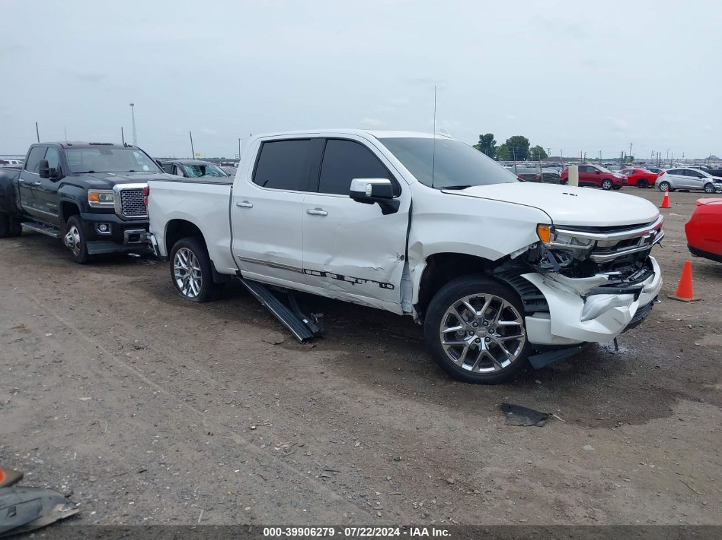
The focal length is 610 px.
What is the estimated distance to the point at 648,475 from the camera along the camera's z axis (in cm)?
352

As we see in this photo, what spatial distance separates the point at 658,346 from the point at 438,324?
7.92 feet

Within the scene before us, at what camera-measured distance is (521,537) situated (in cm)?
297

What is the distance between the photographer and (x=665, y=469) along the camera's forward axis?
141 inches

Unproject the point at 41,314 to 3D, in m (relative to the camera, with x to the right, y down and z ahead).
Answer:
(-3.62, 0.51, 6.88)

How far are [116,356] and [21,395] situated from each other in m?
0.97

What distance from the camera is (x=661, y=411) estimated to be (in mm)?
4375

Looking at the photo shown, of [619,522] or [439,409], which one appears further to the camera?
[439,409]

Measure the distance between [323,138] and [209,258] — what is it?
2.25 meters

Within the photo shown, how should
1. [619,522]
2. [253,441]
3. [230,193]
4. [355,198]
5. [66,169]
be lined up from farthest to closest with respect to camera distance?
[66,169]
[230,193]
[355,198]
[253,441]
[619,522]

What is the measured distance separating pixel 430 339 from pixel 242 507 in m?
2.14

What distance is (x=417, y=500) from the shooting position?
10.8 feet

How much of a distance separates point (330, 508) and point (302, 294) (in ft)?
14.4

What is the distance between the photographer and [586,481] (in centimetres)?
346

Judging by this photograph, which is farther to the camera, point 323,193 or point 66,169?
point 66,169

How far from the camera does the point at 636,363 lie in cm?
530

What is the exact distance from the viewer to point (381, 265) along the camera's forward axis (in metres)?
5.15

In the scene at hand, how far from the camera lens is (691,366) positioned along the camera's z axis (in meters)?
5.25

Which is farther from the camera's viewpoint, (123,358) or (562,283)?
(123,358)

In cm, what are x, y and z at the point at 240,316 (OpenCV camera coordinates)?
(-135, 52, 683)

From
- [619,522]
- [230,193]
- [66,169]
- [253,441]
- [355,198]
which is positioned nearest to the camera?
[619,522]

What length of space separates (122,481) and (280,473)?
2.93ft

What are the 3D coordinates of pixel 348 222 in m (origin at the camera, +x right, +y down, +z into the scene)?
(-0.11, -0.42, 5.35)
